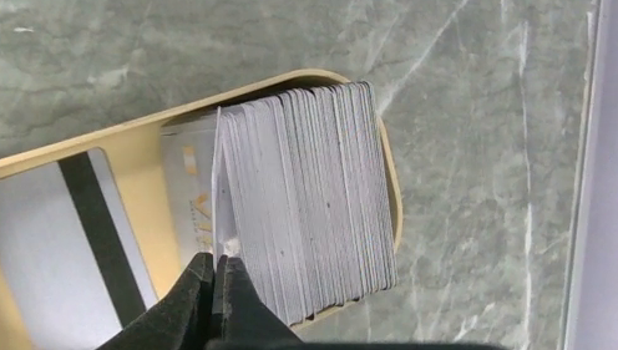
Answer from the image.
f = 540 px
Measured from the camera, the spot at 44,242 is 0.20 m away.
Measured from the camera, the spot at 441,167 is 0.32 m away.
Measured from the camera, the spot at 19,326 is 0.20 m away.
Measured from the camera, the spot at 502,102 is 0.34 m away.
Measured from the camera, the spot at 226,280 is 0.12 m away.
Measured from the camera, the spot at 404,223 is 0.31 m away.
